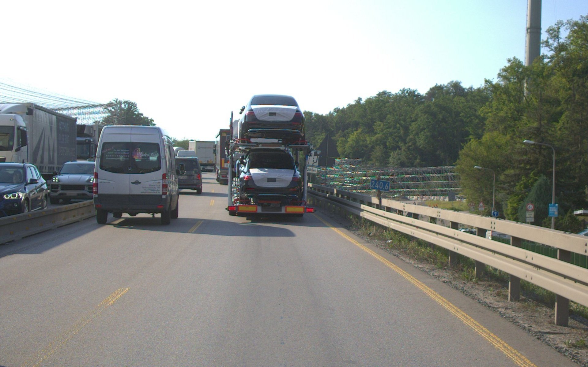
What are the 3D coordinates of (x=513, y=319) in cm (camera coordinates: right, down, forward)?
(229, 144, 1084)

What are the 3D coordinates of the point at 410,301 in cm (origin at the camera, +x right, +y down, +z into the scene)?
(135, 138, 1202)

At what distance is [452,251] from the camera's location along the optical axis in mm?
17151

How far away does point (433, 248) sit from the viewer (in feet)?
62.7

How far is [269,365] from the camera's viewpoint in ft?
26.5

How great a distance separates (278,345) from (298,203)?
22.3 m

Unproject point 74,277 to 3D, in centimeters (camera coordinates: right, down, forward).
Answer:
(-299, 133, 1443)

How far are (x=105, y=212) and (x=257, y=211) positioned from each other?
4.67 m

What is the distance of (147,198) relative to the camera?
26.6 m

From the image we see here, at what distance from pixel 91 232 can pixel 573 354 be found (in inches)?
664

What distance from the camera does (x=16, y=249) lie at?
18.9 meters

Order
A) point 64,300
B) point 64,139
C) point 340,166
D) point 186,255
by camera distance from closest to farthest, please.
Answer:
point 64,300
point 186,255
point 64,139
point 340,166

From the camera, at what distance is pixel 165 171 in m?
26.7

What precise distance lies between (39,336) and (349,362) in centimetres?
295

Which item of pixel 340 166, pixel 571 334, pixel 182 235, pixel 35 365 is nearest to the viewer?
pixel 35 365

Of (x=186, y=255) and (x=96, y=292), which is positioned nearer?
(x=96, y=292)

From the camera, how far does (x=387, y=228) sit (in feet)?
85.7

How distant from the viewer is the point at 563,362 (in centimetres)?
829

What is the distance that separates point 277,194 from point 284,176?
0.57m

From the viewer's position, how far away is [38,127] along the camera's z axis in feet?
139

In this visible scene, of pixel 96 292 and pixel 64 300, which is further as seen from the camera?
pixel 96 292

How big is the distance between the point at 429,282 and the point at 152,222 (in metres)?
15.7

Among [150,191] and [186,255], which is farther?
[150,191]
